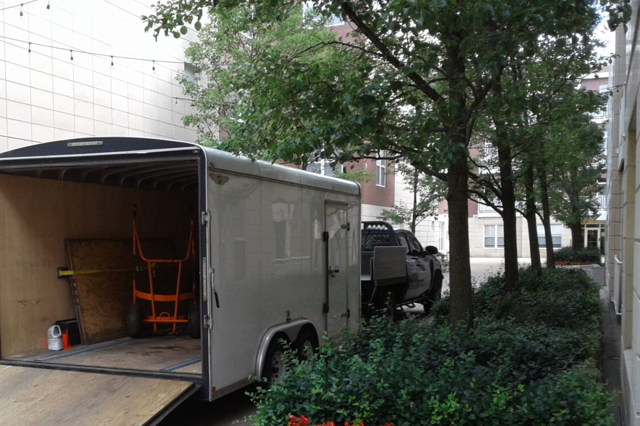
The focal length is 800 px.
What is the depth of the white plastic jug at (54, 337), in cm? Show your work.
Edge pixels: (54, 324), (55, 351)
Physical span ≈ 30.3 cm
Span in pixels = √((55 - 54)² + (351 - 324)²) = 27 px
Depth = focal length · physical span / span in pixels = 800 · 30.3 / 27 = 897.8 cm
